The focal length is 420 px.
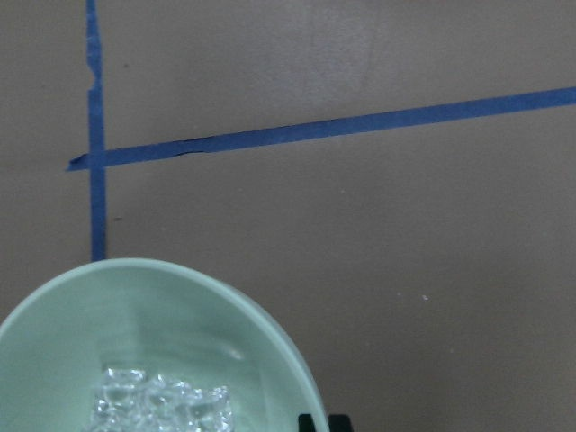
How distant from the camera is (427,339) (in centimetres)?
22.4

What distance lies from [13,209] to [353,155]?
0.21 metres

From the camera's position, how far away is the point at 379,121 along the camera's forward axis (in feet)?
0.79

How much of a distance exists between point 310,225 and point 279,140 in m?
0.05

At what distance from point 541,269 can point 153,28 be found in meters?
0.27

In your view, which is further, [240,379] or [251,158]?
[251,158]

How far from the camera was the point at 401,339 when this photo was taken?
22.5 cm

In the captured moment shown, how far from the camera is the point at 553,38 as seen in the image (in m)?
0.24

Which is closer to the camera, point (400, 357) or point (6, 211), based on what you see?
point (400, 357)

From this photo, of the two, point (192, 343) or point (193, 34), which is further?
point (193, 34)

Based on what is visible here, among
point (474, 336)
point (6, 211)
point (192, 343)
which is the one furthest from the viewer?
point (6, 211)

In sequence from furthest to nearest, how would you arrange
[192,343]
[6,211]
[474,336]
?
[6,211] → [474,336] → [192,343]

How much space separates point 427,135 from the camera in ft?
0.78

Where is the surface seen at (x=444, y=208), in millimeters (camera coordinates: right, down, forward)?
(86, -4, 232)

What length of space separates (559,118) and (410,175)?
89 millimetres

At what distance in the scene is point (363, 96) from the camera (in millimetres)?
244

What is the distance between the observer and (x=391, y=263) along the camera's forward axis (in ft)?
0.76

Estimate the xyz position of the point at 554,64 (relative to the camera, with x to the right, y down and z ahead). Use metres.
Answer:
(0.152, -0.086, 0.238)

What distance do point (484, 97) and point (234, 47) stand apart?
150mm

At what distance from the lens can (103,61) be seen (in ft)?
0.85

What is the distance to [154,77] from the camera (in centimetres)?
25.5

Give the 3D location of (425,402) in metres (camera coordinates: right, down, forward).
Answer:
(0.072, 0.099, 0.220)

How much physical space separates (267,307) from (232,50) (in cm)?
15.5
